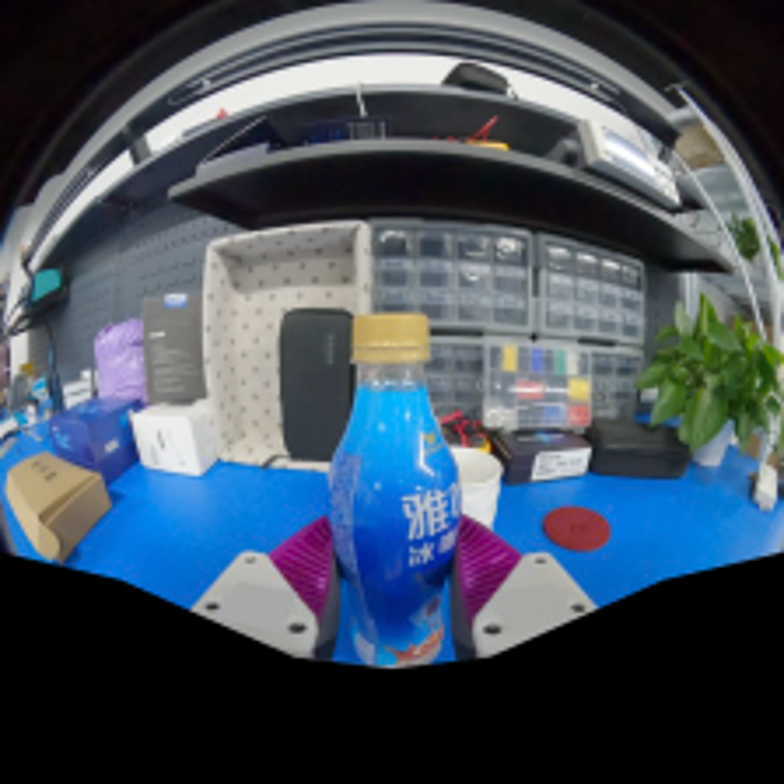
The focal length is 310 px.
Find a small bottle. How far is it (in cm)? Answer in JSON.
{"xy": [393, 474], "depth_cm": 9.2}
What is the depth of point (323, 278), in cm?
44.4
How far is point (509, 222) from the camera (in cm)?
54.9
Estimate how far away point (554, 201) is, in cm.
38.9
